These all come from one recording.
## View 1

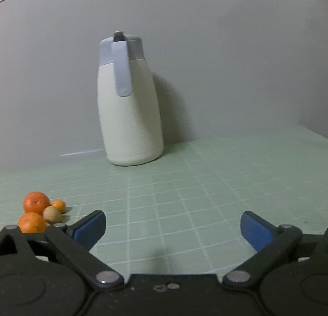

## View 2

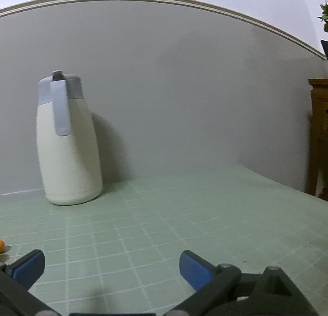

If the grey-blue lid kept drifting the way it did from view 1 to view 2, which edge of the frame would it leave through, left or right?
left
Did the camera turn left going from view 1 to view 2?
no
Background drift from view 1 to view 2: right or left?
left
